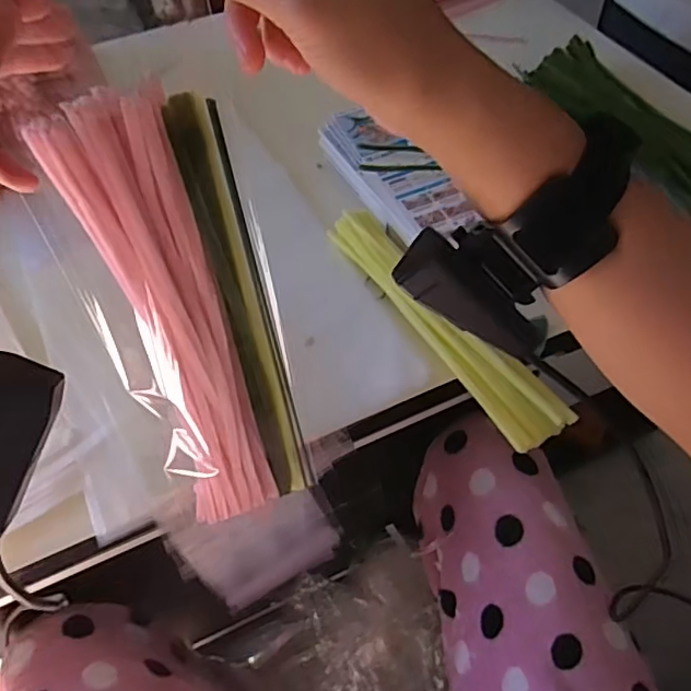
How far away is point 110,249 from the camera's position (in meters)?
0.28

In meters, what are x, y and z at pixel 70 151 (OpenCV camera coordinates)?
(-0.111, -0.078, 0.246)

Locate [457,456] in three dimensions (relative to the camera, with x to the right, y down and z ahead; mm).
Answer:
(111, 110, 603)

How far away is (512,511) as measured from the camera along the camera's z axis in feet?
1.80

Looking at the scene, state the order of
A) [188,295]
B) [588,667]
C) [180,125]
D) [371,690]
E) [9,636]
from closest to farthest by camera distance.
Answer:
[180,125], [188,295], [588,667], [9,636], [371,690]

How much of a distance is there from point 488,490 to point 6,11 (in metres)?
0.50

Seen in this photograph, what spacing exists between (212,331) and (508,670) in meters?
0.38

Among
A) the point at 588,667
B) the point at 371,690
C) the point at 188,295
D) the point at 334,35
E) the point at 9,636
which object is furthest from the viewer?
the point at 371,690

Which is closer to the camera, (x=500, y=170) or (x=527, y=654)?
(x=500, y=170)

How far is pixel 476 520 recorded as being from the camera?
0.56 metres

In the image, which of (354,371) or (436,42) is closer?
(436,42)

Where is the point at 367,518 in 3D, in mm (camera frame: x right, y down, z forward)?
(30, 233, 821)

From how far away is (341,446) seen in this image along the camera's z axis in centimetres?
51.5

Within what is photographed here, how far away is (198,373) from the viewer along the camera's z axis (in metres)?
0.34

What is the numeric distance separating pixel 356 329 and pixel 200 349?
0.29 m

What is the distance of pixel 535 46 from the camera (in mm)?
885

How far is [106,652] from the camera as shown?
52.7 centimetres

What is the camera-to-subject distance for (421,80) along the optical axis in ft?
0.72

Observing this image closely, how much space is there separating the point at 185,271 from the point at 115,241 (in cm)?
3.6

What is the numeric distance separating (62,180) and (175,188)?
0.05 metres

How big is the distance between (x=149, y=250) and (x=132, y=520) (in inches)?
11.15

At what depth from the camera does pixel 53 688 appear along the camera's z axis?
0.50 meters

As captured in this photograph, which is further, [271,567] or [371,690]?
[371,690]
